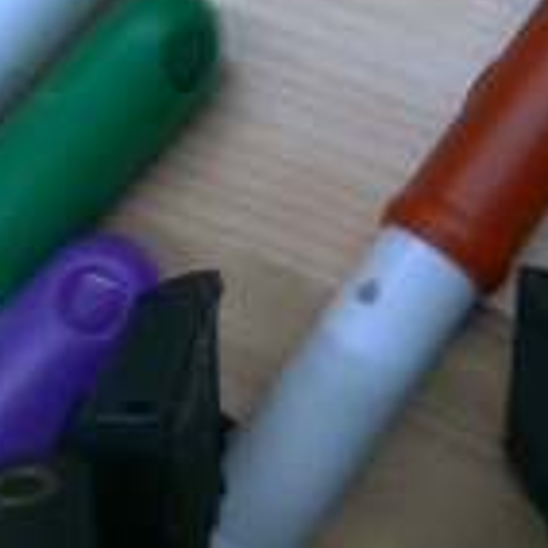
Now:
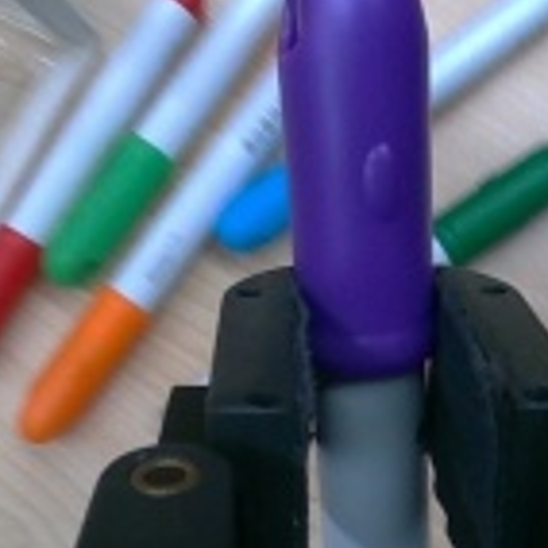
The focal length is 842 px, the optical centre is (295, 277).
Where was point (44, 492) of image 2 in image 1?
out of view
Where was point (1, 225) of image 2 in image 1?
out of view
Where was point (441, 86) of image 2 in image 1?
[13, 23]
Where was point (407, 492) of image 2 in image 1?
moved
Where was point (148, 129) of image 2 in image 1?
out of view
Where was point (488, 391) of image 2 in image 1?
on the gripper
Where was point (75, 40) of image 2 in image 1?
out of view
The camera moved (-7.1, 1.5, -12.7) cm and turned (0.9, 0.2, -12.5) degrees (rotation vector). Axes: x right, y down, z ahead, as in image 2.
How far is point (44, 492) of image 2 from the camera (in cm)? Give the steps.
Same point in image 1: out of view, so can't triangulate
Depth by eye ≈ 23.6 cm
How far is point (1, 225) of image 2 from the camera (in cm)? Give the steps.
Same point in image 1: out of view, so can't triangulate
Depth by eye ≈ 23.6 cm
